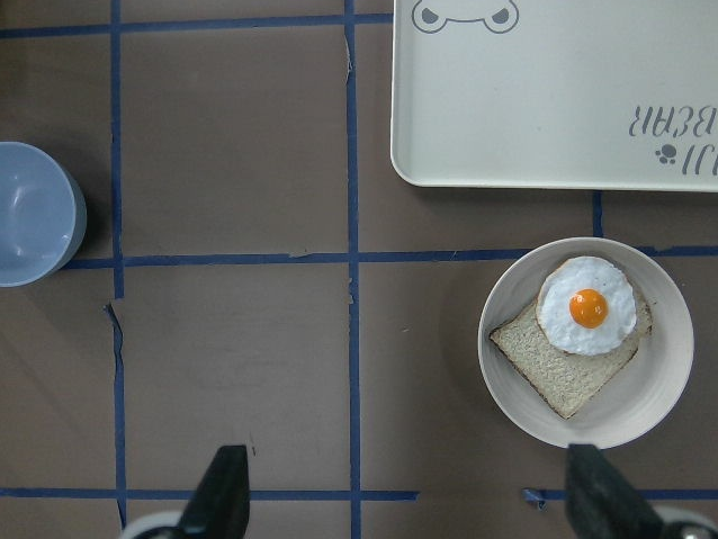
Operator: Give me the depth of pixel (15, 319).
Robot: 21 inches
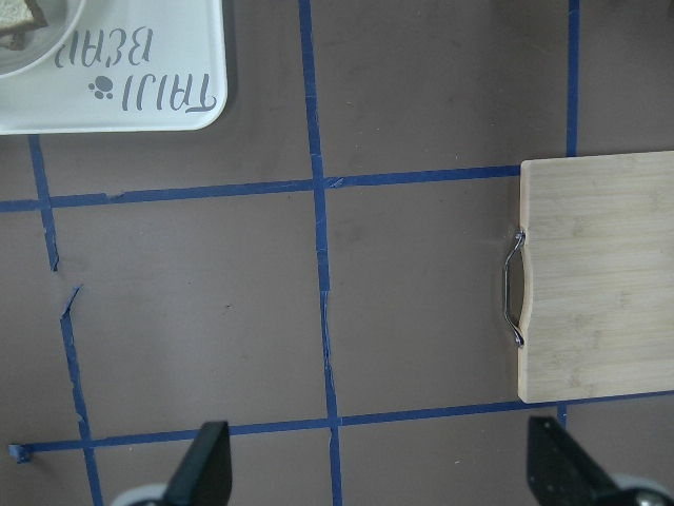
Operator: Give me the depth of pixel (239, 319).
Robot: 18 inches
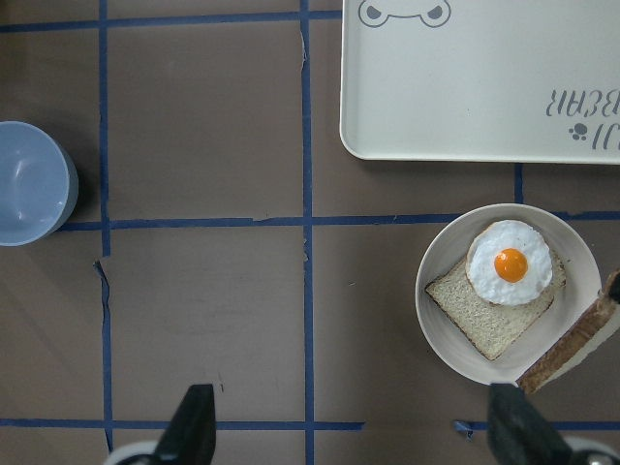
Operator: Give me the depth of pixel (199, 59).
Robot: 21 inches
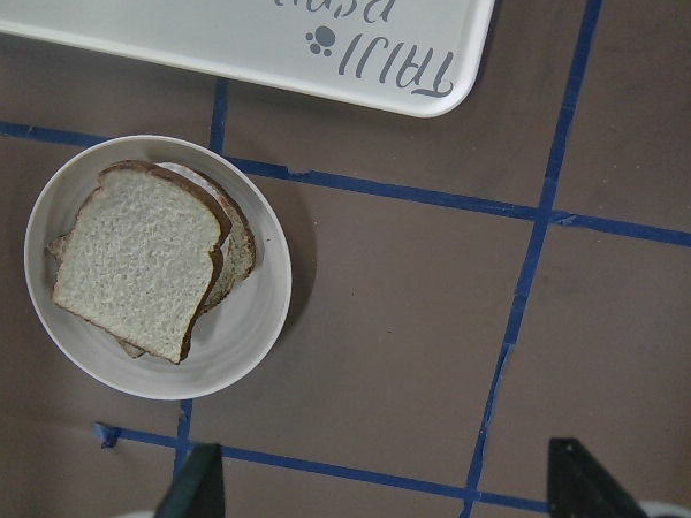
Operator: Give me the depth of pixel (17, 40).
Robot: 15 inches
